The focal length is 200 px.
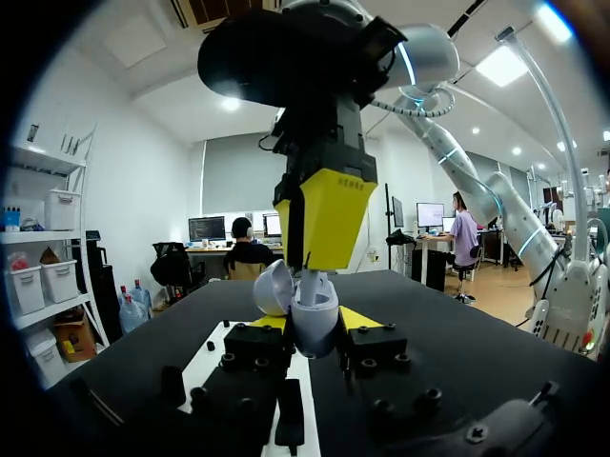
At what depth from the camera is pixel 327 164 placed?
68 mm

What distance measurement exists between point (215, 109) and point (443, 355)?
111.91 inches

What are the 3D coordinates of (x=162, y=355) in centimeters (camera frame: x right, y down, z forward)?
(-22.6, 18.3, 19.0)

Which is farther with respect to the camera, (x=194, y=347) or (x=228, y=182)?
(x=228, y=182)

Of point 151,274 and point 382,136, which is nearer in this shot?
point 151,274

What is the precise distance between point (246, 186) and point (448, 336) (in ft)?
9.77

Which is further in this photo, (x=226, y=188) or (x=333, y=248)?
(x=226, y=188)

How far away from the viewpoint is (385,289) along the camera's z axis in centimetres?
49.8

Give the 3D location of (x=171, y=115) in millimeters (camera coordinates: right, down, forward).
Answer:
(-1853, -1512, 1769)

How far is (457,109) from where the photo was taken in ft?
5.95

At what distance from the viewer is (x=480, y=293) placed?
173.6 centimetres

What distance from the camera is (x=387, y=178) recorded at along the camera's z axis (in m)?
2.98

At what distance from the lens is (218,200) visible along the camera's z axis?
2.78 m

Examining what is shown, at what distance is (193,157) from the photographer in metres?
2.73

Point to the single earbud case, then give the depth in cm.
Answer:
(314, 335), 8.4 cm

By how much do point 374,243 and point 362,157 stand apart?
121.41 inches

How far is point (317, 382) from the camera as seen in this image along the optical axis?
18.0cm

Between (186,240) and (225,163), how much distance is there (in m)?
1.36
